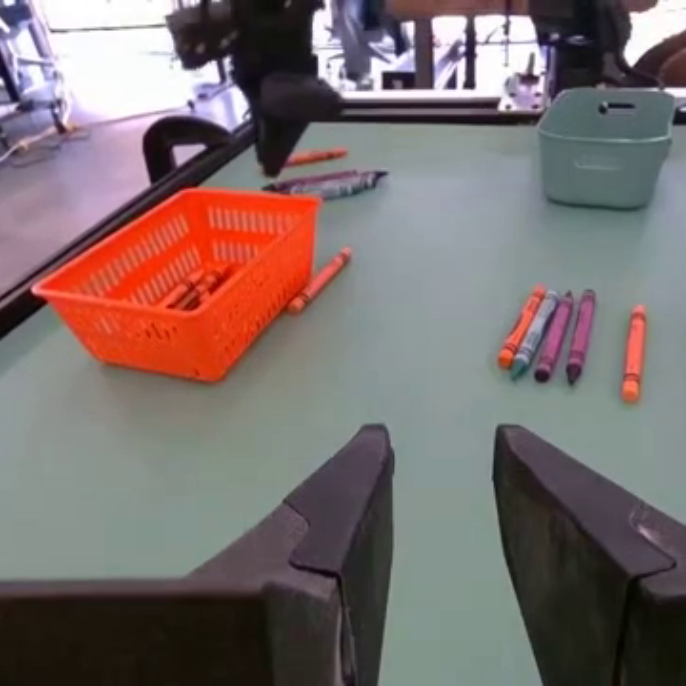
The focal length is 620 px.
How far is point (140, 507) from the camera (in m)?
0.275
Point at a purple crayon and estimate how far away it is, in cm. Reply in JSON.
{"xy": [555, 336], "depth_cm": 34.9}
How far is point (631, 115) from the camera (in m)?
0.565
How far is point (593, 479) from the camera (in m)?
0.082
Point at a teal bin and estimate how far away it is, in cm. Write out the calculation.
Pixel: (601, 149)
Edge pixels: (539, 146), (667, 150)
Span in the image = √((667 − 539)² + (150 − 146)²) = 128 px
Real span ≈ 9.4 cm
Depth = focal length × real span / span in the image = 620 × 9.4 / 128 = 45.5 cm
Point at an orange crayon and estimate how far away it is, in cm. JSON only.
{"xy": [517, 334], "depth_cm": 34.9}
